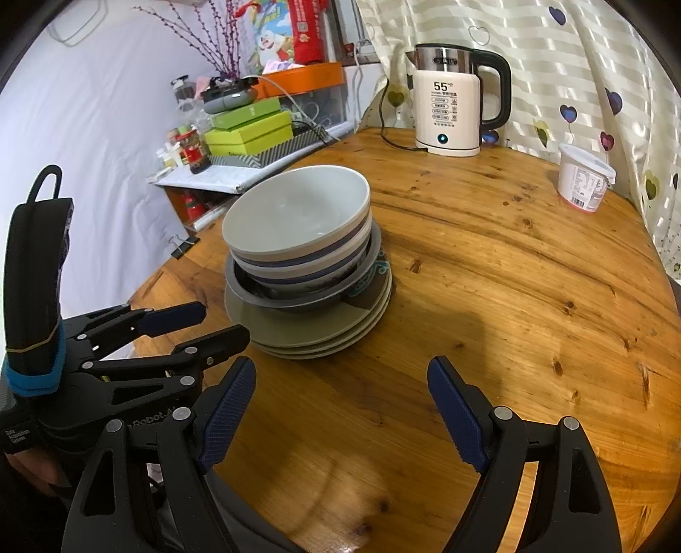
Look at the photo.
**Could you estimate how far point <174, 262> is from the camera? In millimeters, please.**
346

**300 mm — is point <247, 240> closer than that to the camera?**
Yes

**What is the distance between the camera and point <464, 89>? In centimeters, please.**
33.7

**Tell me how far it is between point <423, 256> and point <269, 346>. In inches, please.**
7.0

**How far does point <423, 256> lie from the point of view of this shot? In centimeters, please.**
26.6

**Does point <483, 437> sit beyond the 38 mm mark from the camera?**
Yes

